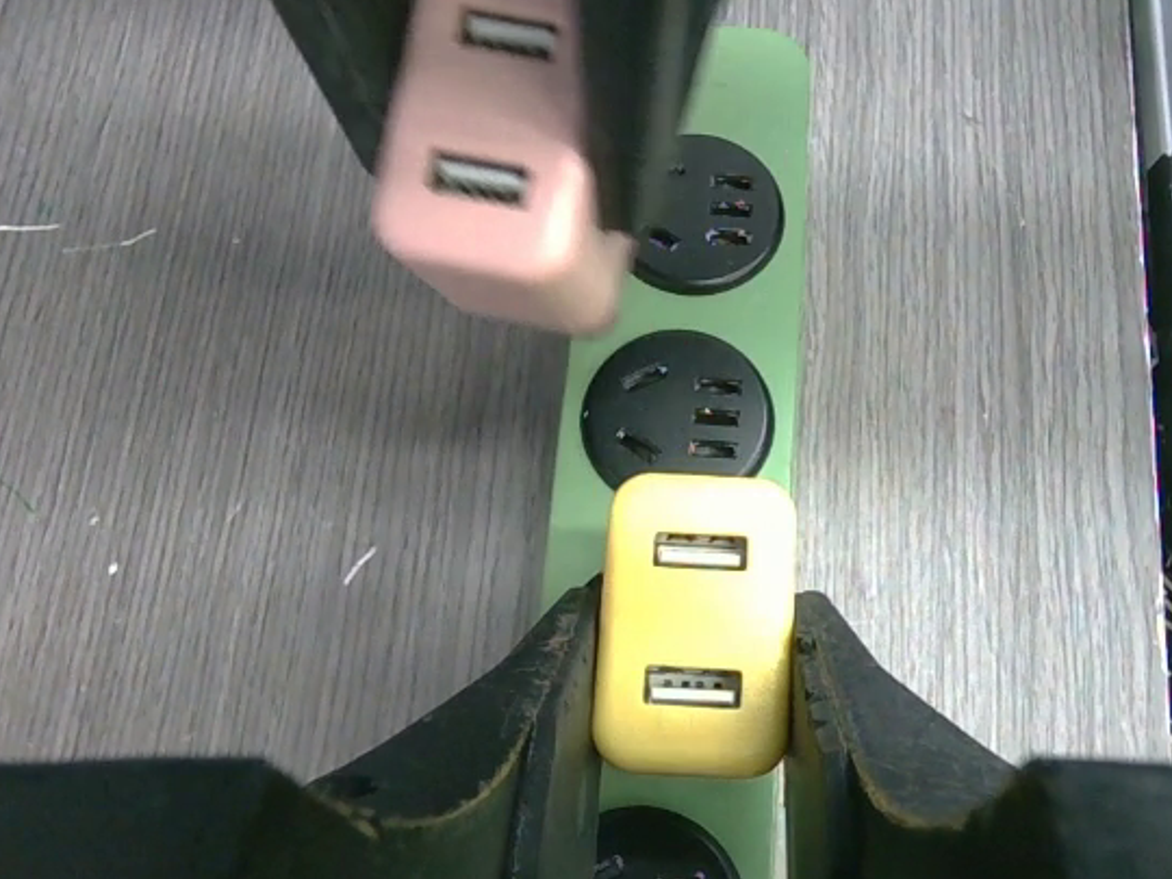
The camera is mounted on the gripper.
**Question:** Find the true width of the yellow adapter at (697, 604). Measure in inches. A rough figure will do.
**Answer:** roughly 1 inch

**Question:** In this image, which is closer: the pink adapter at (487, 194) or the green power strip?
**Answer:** the pink adapter

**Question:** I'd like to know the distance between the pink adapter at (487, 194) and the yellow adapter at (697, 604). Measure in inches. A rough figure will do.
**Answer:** roughly 2 inches

